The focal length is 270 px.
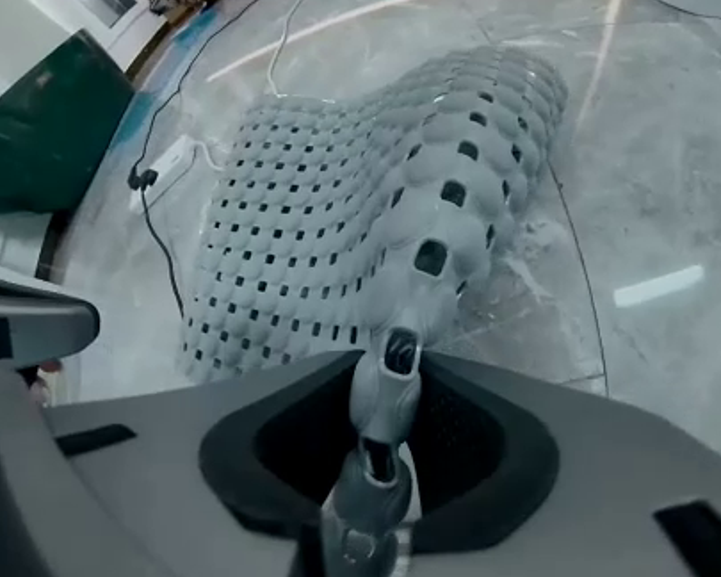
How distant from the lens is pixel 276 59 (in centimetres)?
43.5

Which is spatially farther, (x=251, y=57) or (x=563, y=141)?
(x=251, y=57)

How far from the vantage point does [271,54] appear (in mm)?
453

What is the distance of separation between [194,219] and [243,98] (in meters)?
0.277

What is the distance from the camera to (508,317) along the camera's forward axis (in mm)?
210

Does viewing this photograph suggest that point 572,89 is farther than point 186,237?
No

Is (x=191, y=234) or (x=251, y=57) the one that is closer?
(x=191, y=234)

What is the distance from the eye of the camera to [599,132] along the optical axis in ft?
0.592

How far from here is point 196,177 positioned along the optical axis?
45.3cm

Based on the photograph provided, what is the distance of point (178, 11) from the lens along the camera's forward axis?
114.4 cm

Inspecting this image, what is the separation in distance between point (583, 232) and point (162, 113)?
44.79 inches

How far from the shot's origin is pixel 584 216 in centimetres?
18.7

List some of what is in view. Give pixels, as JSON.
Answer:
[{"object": "bath mat", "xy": [351, 214]}]

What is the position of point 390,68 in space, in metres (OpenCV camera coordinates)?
(0.040, -0.312, 0.300)

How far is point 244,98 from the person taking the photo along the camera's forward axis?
44.6 centimetres

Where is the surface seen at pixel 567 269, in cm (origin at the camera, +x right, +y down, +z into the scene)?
(17.3, -0.8, 19.2)

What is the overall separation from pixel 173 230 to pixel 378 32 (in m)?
0.521

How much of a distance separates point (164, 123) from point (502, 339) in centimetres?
100.2
